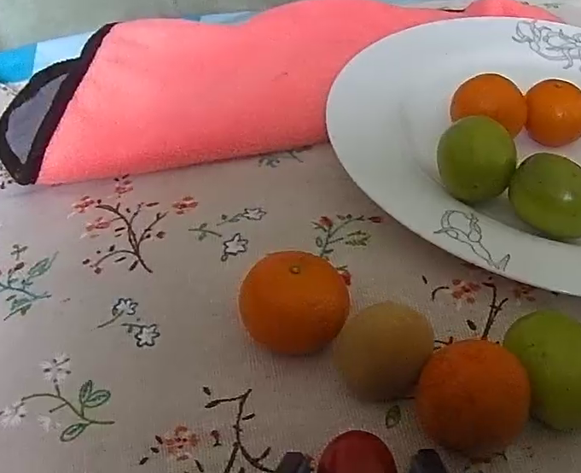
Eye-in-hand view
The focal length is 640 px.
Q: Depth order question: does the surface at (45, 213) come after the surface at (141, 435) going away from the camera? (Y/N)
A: Y
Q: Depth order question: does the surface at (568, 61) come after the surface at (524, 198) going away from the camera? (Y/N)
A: Y
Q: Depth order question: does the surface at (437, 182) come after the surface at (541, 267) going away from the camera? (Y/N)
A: Y
